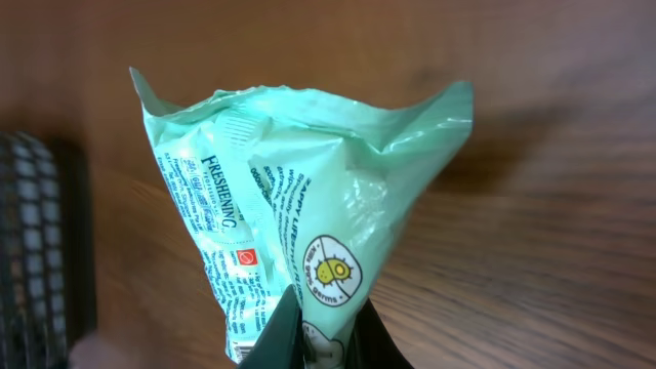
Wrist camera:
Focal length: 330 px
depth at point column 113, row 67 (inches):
16.5
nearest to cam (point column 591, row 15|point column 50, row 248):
point column 591, row 15
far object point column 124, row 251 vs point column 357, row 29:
point column 124, row 251
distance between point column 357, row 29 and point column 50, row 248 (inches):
20.5
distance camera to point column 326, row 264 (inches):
2.6
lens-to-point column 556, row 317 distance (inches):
6.5
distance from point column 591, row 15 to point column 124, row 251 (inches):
20.9
